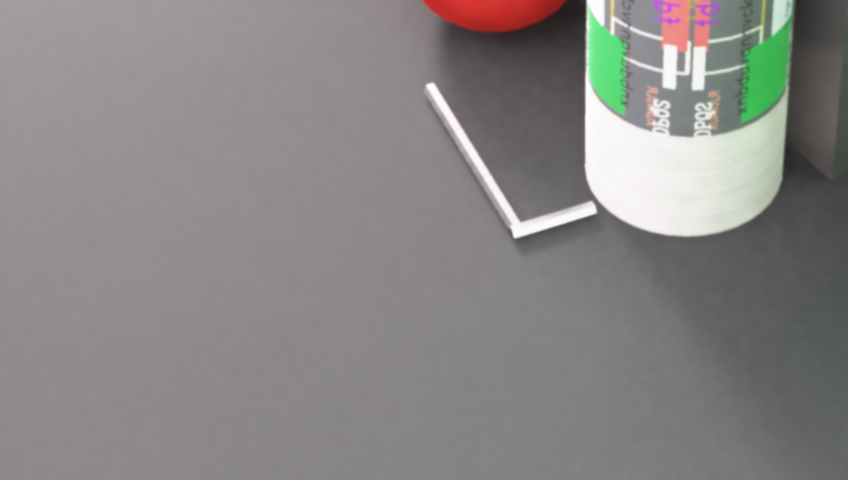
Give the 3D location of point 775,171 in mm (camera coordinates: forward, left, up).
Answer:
(908, -105, 21)

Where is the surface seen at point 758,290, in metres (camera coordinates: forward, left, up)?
(0.888, -0.098, -0.015)

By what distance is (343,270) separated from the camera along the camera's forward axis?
0.90 meters

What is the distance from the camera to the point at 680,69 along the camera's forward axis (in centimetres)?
85.9

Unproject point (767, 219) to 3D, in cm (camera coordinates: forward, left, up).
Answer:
(90.9, -10.3, 0.6)

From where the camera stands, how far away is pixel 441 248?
35.62 inches

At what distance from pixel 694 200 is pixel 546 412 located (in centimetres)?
8.5

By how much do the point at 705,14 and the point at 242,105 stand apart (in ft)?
0.57

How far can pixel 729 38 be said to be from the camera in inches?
33.56

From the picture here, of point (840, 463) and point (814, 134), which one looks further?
point (814, 134)

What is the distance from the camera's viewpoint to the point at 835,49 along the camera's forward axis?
88.6cm

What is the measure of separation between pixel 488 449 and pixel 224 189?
134 mm

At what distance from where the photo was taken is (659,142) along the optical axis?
2.891ft

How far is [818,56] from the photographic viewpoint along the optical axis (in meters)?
0.90

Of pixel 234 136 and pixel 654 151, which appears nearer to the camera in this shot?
pixel 654 151

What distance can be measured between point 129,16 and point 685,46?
21.6 centimetres

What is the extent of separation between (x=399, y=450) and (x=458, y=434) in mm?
17

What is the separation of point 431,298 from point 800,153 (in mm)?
127

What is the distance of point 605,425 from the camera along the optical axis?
0.85m

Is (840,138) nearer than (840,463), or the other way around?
(840,463)

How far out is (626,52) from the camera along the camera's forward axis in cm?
86.4
